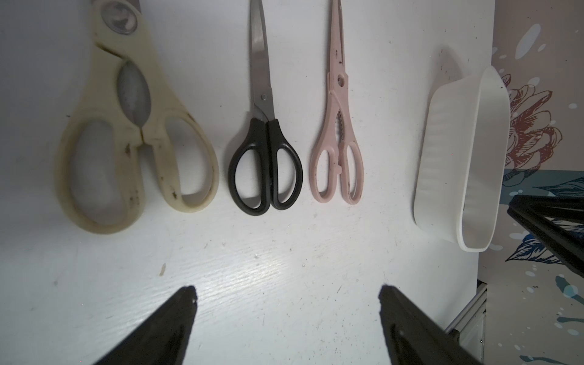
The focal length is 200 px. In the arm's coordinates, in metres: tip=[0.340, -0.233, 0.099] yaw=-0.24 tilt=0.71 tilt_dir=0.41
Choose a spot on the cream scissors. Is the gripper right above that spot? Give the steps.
Cream scissors: at (122, 43)
Where the gripper would land: (229, 240)
Gap right in the image: about -0.061 m
Gap up in the image: about 0.121 m
Image right, in the arm's axes = (cos(yaw), sin(yaw)) = (cos(-0.24), sin(-0.24)) = (0.971, -0.238)
Image up, in the arm's axes = (-sin(yaw), cos(yaw)) = (0.238, 0.971)
Move = gap right * image right + gap up * image up = -0.061 * (0.971, -0.238) + 0.121 * (0.238, 0.971) = (-0.030, 0.132) m
Goal = tip + move = (0.340, -0.233) + (-0.030, 0.132) = (0.310, -0.101) m
Length of the move = sqrt((-0.030)^2 + 0.132^2) = 0.135 m
Lined up (within 0.02 m)? 0.135 >= 0.02, so no
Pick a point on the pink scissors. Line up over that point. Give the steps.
Pink scissors: at (337, 79)
Where the gripper would land: (229, 240)
Gap right in the image: about 0.112 m
Gap up in the image: about 0.140 m
Image right, in the arm's axes = (cos(yaw), sin(yaw)) = (cos(-0.24), sin(-0.24)) = (0.971, -0.238)
Image up, in the arm's axes = (-sin(yaw), cos(yaw)) = (0.238, 0.971)
Move = gap right * image right + gap up * image up = 0.112 * (0.971, -0.238) + 0.140 * (0.238, 0.971) = (0.142, 0.109) m
Goal = tip + move = (0.340, -0.233) + (0.142, 0.109) = (0.482, -0.124) m
Length of the move = sqrt(0.142^2 + 0.109^2) = 0.179 m
Lined up already (within 0.02 m)? 0.179 >= 0.02, so no
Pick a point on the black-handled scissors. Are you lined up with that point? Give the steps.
Black-handled scissors: at (266, 141)
Where the gripper would land: (229, 240)
Gap right in the image: about 0.030 m
Gap up in the image: about 0.075 m
Image right, in the arm's axes = (cos(yaw), sin(yaw)) = (cos(-0.24), sin(-0.24)) = (0.971, -0.238)
Image up, in the arm's axes = (-sin(yaw), cos(yaw)) = (0.238, 0.971)
Move = gap right * image right + gap up * image up = 0.030 * (0.971, -0.238) + 0.075 * (0.238, 0.971) = (0.047, 0.066) m
Goal = tip + move = (0.340, -0.233) + (0.047, 0.066) = (0.387, -0.167) m
Length of the move = sqrt(0.047^2 + 0.066^2) = 0.081 m
Lined up (within 0.02 m)? 0.081 >= 0.02, so no
